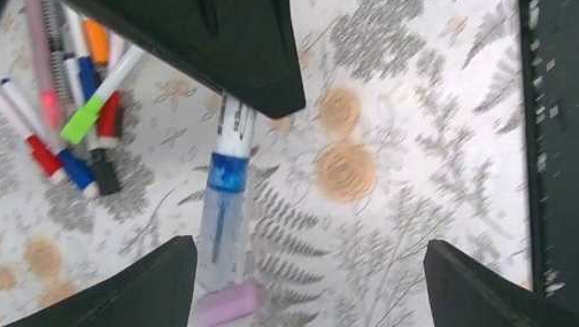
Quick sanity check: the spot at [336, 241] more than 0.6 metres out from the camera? no
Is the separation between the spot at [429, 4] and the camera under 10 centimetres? no
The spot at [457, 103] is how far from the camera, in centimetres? 30.9 centimetres
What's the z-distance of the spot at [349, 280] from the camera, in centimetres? 32.7 centimetres
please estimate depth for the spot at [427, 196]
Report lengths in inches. 12.4 inches
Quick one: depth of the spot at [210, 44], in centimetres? 13.1 centimetres
